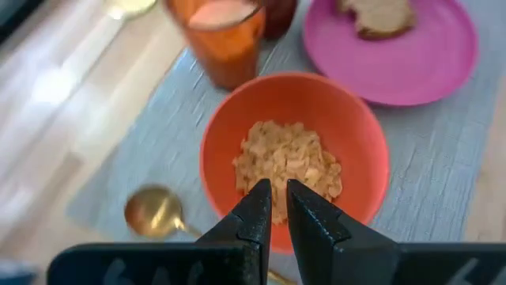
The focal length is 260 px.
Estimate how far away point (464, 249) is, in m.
0.035
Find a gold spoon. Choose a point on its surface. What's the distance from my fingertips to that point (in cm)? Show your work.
Where the fingertips would meet: at (279, 189), depth ~ 11.0 cm
Gold spoon: at (153, 210), depth ~ 25.9 cm
Forward = object depth - fingertip depth = 25.9 - 11.0 = 14.9 cm
Right of the fingertips ~ -11.3 cm
Down from the fingertips ~ 4.7 cm
Distance = sqrt(forward**2 + right**2 + down**2) = sqrt(14.9**2 + (-11.3)**2 + 4.7**2) = 19.3 cm
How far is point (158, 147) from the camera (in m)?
0.285
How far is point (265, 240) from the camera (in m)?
0.063
